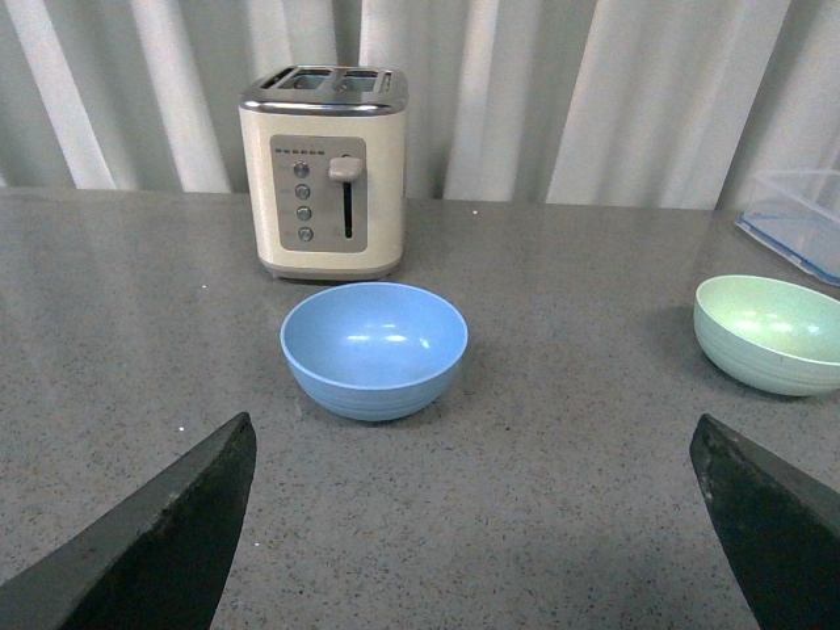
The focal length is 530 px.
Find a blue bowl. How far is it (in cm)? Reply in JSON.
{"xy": [372, 348], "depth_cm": 43.4}
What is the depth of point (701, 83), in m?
0.691
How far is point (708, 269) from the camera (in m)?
0.613
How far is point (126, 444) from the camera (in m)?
0.350
